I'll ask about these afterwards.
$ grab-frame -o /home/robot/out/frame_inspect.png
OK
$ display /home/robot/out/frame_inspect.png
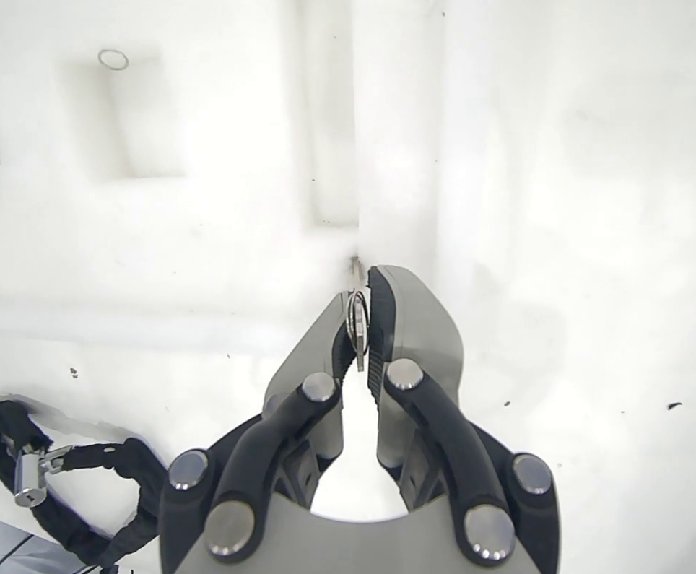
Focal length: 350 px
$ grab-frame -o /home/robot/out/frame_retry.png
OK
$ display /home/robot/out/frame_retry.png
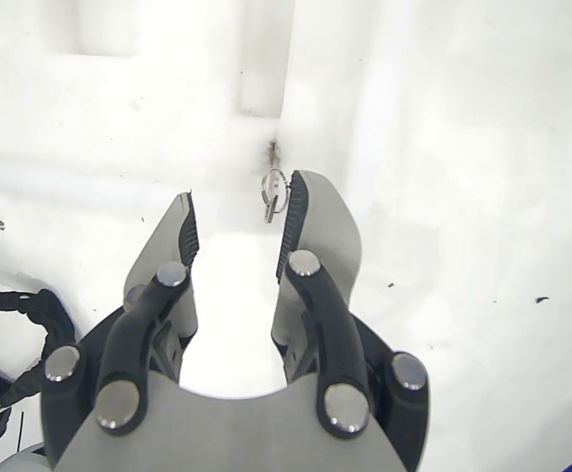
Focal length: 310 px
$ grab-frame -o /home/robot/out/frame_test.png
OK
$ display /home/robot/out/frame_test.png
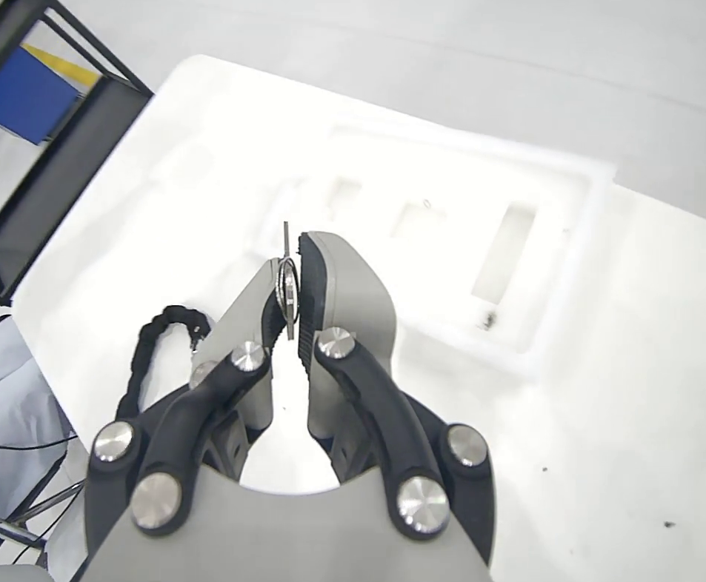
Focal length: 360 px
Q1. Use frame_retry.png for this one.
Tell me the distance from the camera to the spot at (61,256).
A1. 23.0 cm, roughly.

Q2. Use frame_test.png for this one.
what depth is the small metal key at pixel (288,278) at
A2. Approximately 11.1 cm.

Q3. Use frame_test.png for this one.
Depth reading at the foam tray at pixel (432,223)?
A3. 36.7 cm, roughly.

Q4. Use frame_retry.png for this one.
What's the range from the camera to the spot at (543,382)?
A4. Roughly 24.9 cm.

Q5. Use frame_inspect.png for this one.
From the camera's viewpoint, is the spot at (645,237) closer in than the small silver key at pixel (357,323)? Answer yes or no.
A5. no

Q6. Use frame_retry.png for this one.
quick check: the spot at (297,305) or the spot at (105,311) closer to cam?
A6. The closer one is the spot at (297,305).

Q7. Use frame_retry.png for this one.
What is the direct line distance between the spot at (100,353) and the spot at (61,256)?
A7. It's about 21.0 cm.

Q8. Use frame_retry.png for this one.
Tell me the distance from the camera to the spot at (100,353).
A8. Around 7.2 cm.

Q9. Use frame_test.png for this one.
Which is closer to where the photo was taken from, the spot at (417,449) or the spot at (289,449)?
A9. It looks like the spot at (417,449) is nearer.

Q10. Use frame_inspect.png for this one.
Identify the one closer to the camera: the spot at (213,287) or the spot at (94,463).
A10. Pretty sure it's the spot at (213,287).

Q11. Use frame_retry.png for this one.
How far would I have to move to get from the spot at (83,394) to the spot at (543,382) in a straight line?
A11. Somewhere around 30.9 cm.

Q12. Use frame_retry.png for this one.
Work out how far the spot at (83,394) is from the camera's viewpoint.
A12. About 6.5 cm from the camera.

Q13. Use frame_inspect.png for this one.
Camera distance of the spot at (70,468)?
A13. About 25.2 cm from the camera.

